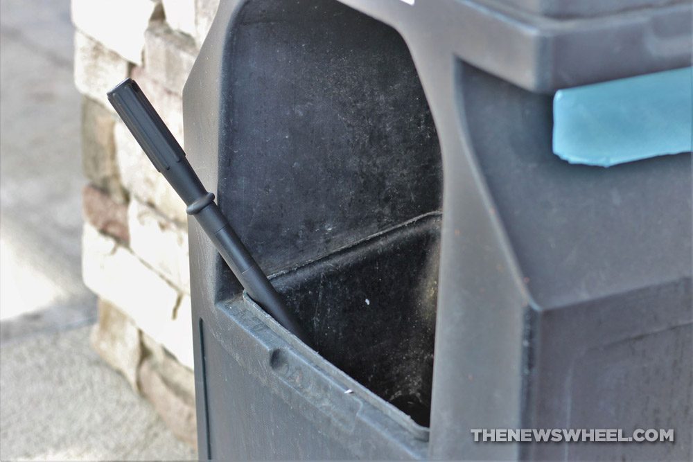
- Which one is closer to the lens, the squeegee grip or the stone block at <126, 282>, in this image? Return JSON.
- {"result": "squeegee grip"}
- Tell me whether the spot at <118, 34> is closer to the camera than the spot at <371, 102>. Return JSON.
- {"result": false}
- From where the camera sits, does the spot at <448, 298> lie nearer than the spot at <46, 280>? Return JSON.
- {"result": true}
